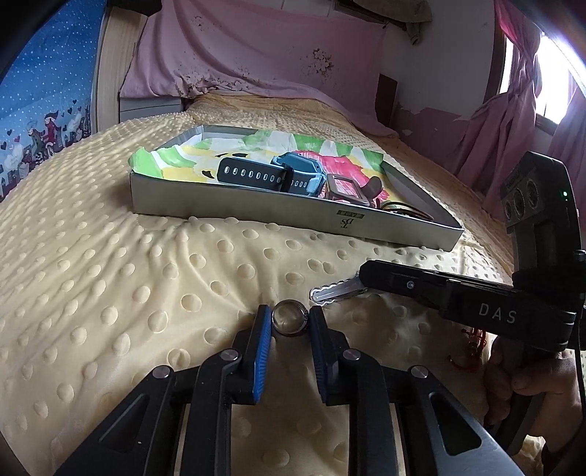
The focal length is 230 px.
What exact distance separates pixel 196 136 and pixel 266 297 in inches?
12.33

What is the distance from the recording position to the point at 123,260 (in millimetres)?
112

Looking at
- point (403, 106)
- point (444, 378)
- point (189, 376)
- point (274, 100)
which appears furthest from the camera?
point (403, 106)

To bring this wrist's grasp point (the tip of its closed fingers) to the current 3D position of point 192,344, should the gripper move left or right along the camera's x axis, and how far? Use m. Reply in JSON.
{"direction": "left", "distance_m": 0.044}

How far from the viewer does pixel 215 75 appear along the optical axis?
93.3cm

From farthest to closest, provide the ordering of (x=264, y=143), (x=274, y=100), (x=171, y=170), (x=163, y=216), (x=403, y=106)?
1. (x=403, y=106)
2. (x=274, y=100)
3. (x=264, y=143)
4. (x=171, y=170)
5. (x=163, y=216)

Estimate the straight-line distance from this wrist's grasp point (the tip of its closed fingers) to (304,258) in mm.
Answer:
40

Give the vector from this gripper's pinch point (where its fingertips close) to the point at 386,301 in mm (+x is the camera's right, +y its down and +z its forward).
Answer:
(64, -5, 6)

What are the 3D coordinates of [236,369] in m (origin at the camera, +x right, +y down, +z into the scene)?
(-0.019, 0.041, 0.072)

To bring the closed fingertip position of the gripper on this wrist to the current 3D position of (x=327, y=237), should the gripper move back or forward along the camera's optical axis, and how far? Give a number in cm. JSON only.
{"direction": "forward", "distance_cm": 4.9}

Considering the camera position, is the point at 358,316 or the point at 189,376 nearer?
the point at 189,376

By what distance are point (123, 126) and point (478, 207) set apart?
117.4cm

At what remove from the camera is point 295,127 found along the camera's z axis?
62.4 centimetres

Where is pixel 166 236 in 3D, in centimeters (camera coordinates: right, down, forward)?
(-8.2, -1.2, 13.5)

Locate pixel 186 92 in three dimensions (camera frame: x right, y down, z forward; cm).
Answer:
(-55.7, -88.5, 89.0)

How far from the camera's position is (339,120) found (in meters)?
0.98

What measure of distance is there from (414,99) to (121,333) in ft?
6.23

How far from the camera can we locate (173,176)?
0.655 feet

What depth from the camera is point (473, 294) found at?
0.245ft

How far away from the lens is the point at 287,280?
0.13 m

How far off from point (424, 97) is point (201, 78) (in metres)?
1.45

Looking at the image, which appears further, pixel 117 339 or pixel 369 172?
pixel 369 172

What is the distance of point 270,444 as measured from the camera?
0.07 metres

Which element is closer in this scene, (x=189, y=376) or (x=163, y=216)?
(x=189, y=376)

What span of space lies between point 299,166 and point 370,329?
0.15 m

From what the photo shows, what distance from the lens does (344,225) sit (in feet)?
0.59

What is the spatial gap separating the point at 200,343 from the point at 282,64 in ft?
5.37
